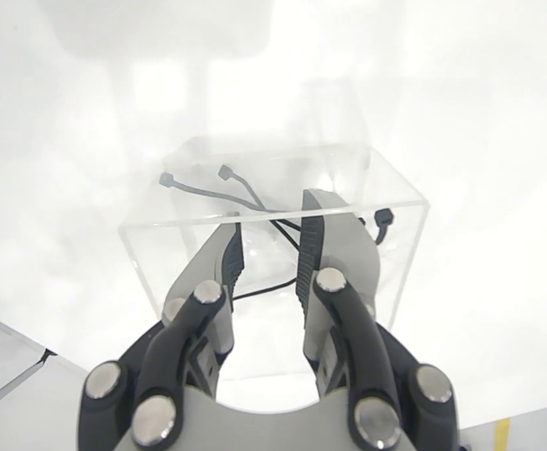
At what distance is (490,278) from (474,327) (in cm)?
5.1

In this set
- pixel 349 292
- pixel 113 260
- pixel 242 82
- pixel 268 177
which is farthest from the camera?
pixel 113 260

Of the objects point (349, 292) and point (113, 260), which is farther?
point (113, 260)

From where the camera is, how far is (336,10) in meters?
0.095

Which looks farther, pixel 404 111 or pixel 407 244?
pixel 407 244

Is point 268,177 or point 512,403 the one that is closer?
point 268,177

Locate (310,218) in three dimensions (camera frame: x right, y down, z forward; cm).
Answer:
(1.4, -0.3, 10.9)

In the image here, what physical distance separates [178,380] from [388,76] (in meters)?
0.119

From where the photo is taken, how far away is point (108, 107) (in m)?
0.110

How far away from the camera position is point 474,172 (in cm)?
13.6

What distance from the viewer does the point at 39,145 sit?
11.8 centimetres

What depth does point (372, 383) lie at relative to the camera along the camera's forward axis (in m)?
0.066

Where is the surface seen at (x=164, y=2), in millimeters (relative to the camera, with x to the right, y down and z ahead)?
(-35, -72, 91)

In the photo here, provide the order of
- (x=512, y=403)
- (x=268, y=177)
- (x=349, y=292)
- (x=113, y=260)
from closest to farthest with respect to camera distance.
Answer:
1. (x=349, y=292)
2. (x=268, y=177)
3. (x=113, y=260)
4. (x=512, y=403)

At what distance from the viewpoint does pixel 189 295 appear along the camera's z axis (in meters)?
0.087

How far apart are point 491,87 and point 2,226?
22.5cm

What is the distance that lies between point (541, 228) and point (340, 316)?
5.88 inches

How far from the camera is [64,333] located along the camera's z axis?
197mm

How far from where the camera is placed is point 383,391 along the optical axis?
65 mm

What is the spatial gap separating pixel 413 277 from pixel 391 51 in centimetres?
12.8

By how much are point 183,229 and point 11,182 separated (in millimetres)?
76

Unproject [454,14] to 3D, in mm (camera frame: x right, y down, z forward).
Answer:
(62, -72, 98)

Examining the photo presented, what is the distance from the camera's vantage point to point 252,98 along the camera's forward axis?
0.111 metres
